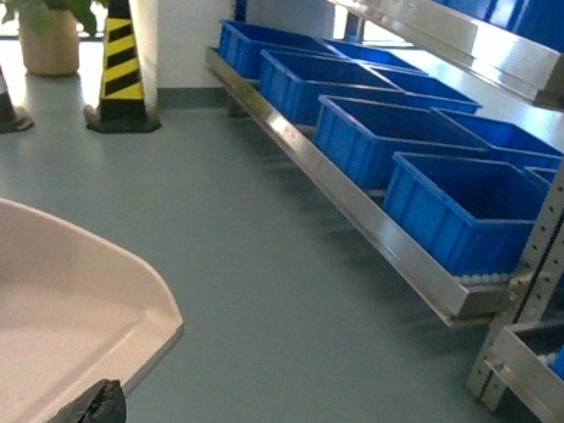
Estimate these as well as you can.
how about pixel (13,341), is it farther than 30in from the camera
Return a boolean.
false
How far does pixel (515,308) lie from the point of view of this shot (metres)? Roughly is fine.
Depth: 1.36m.
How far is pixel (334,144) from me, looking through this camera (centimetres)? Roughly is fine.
Maybe 191cm.
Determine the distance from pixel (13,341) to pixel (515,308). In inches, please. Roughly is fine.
Just about 51in.
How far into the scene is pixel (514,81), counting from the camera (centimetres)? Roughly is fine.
115cm.
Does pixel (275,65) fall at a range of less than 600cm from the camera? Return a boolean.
true
